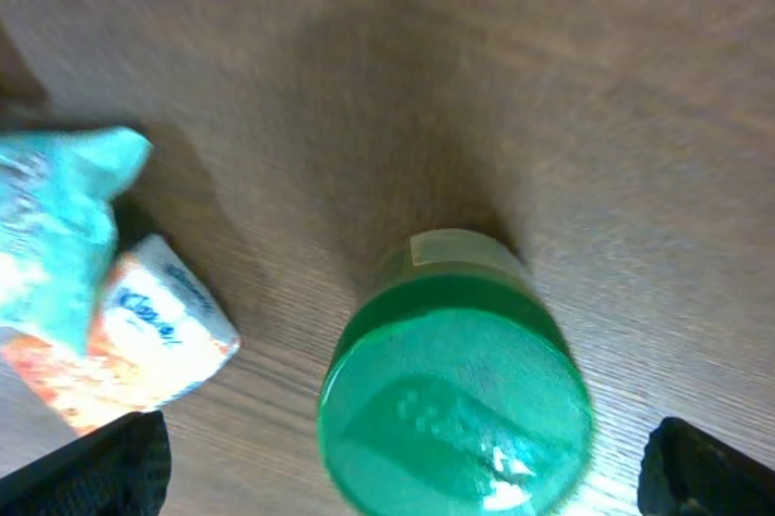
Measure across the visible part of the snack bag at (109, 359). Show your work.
Real size ≈ 7.6 cm
Edge pixels: (50, 405), (203, 288)
Apparent size = sqrt((203 - 50)^2 + (405 - 288)^2) = 193 px
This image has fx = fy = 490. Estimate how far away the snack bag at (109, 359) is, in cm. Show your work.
Distance from the camera = focal length * real size / apparent size = 490 * 7.6 / 193 = 19.3 cm
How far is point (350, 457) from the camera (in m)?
0.111
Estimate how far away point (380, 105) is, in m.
0.173
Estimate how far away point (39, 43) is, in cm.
17.7
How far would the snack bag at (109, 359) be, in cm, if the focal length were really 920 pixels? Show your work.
Distance from the camera = focal length * real size / apparent size = 920 * 7.6 / 193 = 36.2 cm
